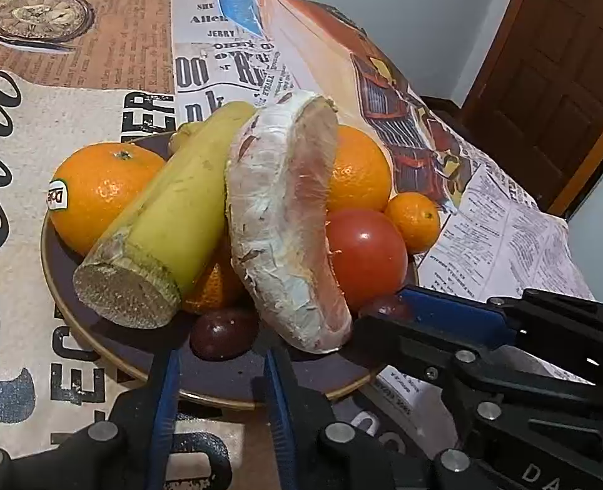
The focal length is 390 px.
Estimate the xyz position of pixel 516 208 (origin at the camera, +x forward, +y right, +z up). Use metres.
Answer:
(0.319, 0.204, 0.035)

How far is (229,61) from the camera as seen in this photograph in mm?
339

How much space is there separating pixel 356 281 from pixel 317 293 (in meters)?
0.03

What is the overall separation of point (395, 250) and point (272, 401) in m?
0.10

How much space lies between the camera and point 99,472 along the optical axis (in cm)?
5.9

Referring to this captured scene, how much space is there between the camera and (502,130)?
185.2cm

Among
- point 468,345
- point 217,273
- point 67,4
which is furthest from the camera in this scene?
point 67,4

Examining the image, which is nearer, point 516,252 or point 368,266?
point 368,266

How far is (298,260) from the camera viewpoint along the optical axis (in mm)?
127

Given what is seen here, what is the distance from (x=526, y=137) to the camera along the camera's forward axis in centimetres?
174.1

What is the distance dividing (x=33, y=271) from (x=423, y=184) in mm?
273

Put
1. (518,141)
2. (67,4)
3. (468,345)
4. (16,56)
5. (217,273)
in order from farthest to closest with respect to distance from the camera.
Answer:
(518,141), (67,4), (16,56), (217,273), (468,345)

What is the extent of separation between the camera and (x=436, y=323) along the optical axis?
161 millimetres

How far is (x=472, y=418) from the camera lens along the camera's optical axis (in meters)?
0.09

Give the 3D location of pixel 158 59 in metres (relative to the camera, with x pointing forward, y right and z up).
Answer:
(0.322, -0.129, 0.182)

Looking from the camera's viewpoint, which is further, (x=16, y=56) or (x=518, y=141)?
(x=518, y=141)

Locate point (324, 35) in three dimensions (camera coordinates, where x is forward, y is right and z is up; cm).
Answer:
(40.6, 3.7, 24.5)

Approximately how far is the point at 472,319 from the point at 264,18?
1.367 ft

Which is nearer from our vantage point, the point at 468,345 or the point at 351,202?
the point at 468,345

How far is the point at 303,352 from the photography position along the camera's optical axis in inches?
6.17

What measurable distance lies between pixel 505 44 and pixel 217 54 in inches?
77.41

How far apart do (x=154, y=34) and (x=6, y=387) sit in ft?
1.22

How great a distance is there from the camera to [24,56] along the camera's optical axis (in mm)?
244
